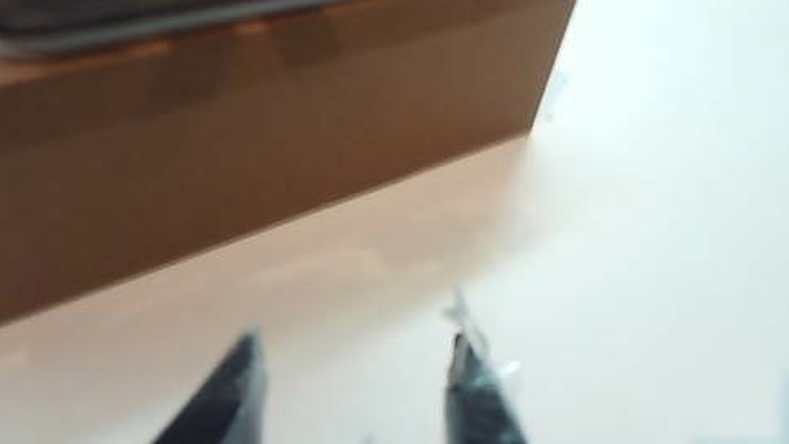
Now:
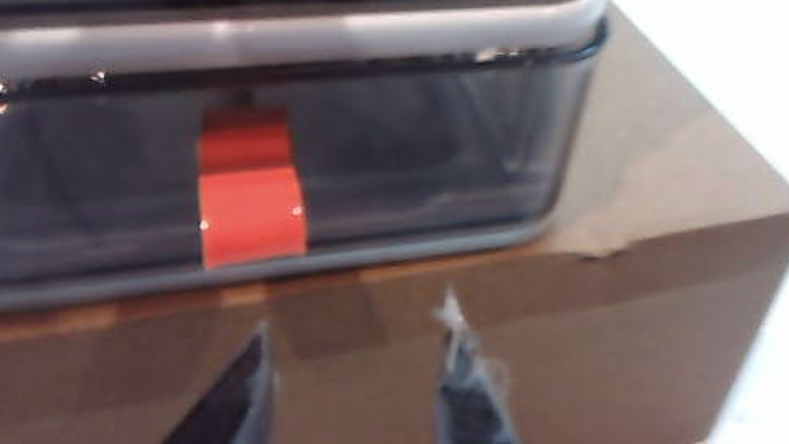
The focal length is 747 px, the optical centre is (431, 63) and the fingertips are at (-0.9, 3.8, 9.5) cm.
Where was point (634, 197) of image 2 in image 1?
out of view
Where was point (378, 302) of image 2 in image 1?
[336, 28]
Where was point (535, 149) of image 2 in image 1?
out of view
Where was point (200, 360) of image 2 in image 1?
[226, 74]
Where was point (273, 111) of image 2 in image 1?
out of view
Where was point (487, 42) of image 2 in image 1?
out of view
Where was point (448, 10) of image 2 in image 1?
out of view
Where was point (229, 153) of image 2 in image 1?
out of view
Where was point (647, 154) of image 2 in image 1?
out of view
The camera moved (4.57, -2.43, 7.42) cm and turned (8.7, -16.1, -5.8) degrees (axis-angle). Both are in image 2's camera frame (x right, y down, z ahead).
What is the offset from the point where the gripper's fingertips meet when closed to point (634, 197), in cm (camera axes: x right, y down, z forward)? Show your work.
Match in image 1: out of view, so can't triangulate
Estimated depth ≈ 17.8 cm
Right of the camera = (x − centre x) × depth ÷ focal length = (634 − 431) × 17.8 ÷ 747 = 4.8 cm
Down from the camera = (y − centre y) × depth ÷ focal length = (197 − 63) × 17.8 ÷ 747 = 3.2 cm
From the fingertips = (right, down, depth) − fingertips = (4.8, 3.2, 17.8) − (-0.9, 3.8, 9.5) = (5.7, -0.6, 8.3) cm
Would closing now pinch that exact spot? no
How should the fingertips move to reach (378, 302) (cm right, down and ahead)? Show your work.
Match in image 1: (336, 28)
Lens distortion: small
With the camera's turn undone = (336, 28) rotated by (-8.7, 16.1, 5.8) degrees = (546, 144)
Disparity in x = 546 − 378 = 168 px
Pixels from centre = 546 − 431 = 115 px
Depth = (focal length × move right − pixels from centre × move ahead) ÷ disparity = (747 × 4.57 − 115 × 7.42) ÷ 168 = (3413.79 − 853.3) ÷ 168 = 2560.49 ÷ 168 = 15.2 cm
Right of the camera = (x − centre x) × depth ÷ focal length = (378 − 431) × 15.2 ÷ 747 = -1.1 cm
Down from the camera = (y − centre y) × depth ÷ focal length = (302 − 63) × 15.2 ÷ 747 = 4.9 cm
From the fingertips = (right, down, depth) − fingertips = (-1.1, 4.9, 15.2) − (-0.9, 3.8, 9.5) = (-0.2, 1.1, 5.7) cm
Would closing now pinch that exact spot? no
